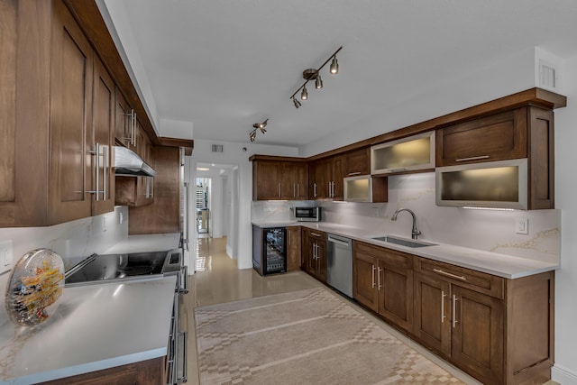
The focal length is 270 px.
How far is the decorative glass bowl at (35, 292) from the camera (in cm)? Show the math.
Endpoints: (35, 249), (35, 325)
Actual size ≈ 32.2 cm
Size in pixels = 325 - 249 = 76 px
Depth = focal length × actual size / size in pixels = 270 × 32.2 / 76 = 114.4 cm
